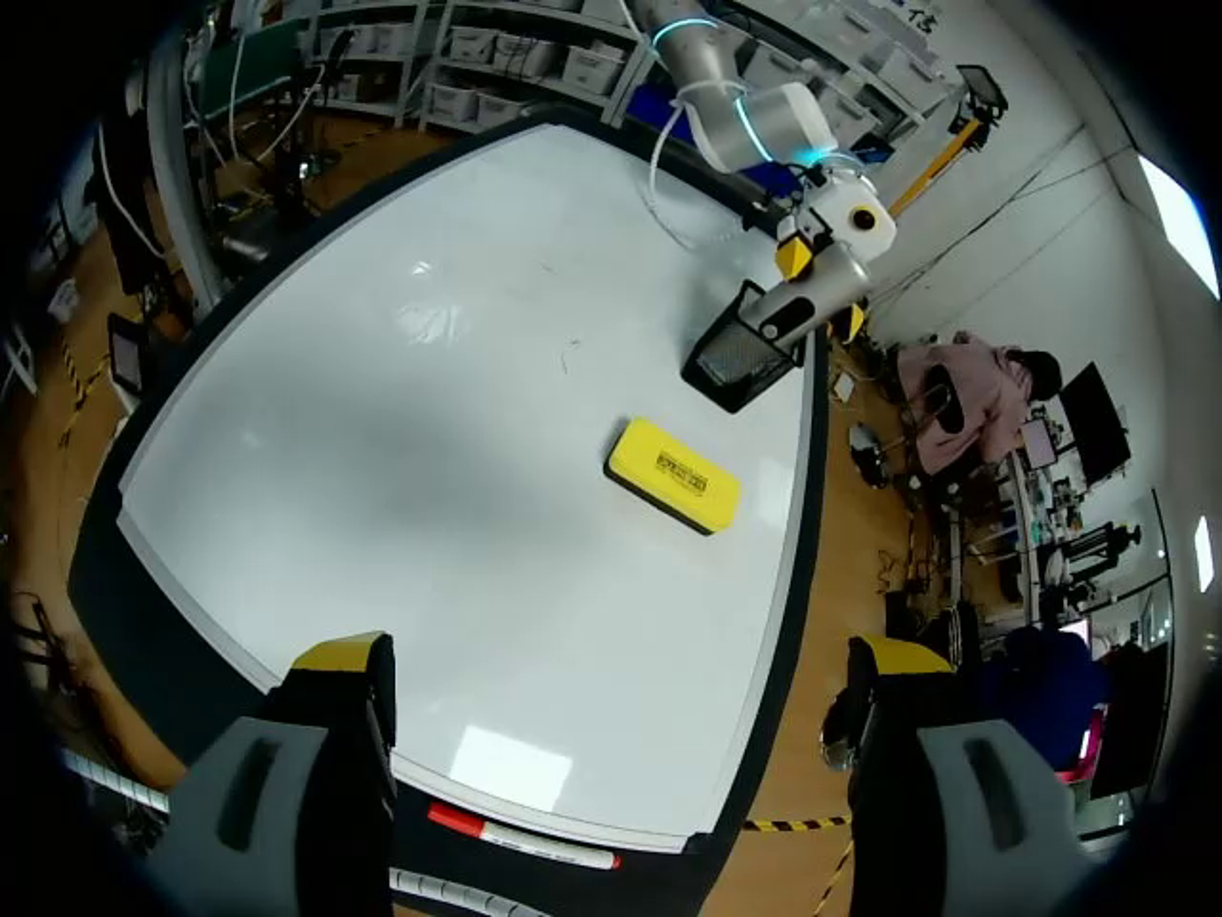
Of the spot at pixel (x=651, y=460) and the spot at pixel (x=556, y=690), the spot at pixel (x=651, y=460) is higher.
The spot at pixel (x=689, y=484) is 2.3cm above the tabletop.
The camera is 27.6cm above the tabletop.
